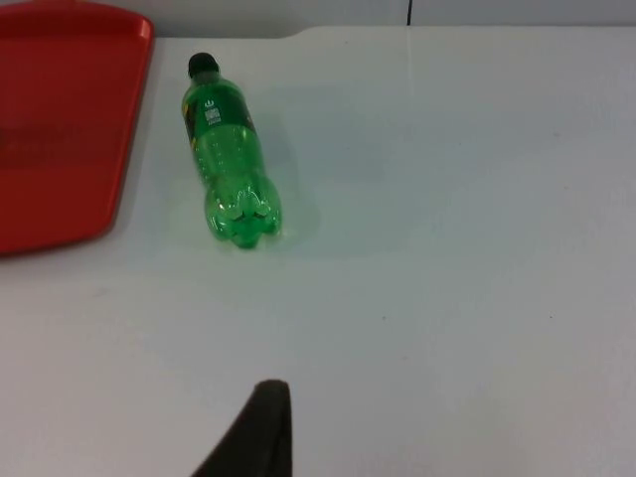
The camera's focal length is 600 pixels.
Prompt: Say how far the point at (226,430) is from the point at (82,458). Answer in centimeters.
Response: 9.2 centimeters

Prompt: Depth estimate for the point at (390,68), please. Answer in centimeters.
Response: 66.9 centimeters

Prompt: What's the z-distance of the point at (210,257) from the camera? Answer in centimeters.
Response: 50.0 centimeters

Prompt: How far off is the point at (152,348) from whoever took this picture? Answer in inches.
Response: 17.5 inches

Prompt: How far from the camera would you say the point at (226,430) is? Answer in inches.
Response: 15.9 inches

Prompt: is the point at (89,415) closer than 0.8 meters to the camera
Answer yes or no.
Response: yes

